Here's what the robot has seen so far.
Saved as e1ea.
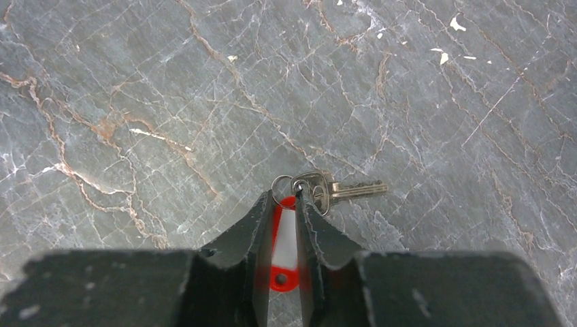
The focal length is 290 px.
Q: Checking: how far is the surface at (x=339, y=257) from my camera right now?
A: Approx. 7.1 cm
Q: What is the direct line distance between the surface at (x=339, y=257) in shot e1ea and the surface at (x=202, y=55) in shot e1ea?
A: Approx. 13.8 cm
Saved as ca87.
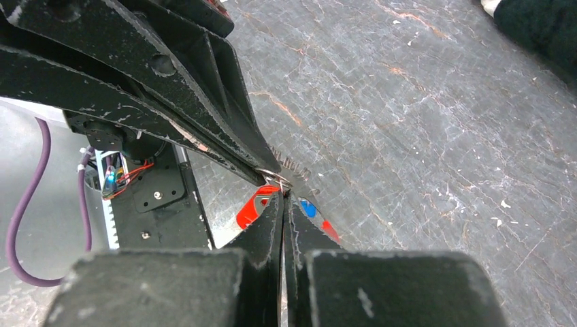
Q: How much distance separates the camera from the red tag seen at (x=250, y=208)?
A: Approx. 16.8 cm
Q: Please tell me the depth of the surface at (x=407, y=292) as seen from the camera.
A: Approx. 3.1 cm
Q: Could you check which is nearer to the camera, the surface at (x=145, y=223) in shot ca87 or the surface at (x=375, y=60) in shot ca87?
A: The surface at (x=145, y=223) in shot ca87
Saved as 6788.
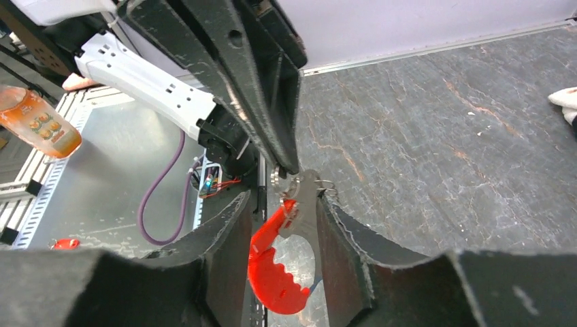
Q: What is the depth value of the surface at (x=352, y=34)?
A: Approx. 68.2 cm
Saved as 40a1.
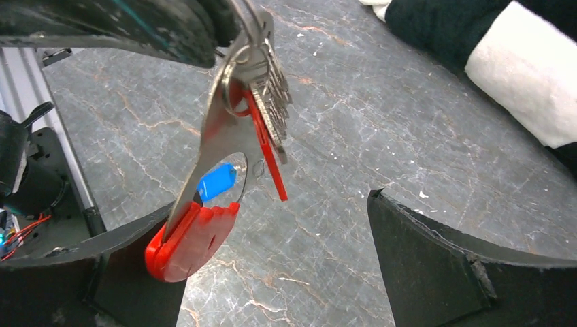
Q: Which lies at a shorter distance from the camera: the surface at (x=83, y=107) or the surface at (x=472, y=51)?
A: The surface at (x=472, y=51)
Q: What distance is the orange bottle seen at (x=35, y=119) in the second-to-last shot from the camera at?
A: Approx. 57.8 cm
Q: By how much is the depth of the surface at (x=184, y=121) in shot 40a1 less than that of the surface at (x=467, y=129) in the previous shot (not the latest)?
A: 9.0 cm
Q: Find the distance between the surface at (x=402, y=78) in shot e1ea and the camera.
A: Approx. 17.4 cm
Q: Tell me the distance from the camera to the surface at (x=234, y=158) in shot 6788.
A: Approx. 46.6 cm
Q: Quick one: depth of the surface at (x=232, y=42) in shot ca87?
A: Approx. 48.8 cm
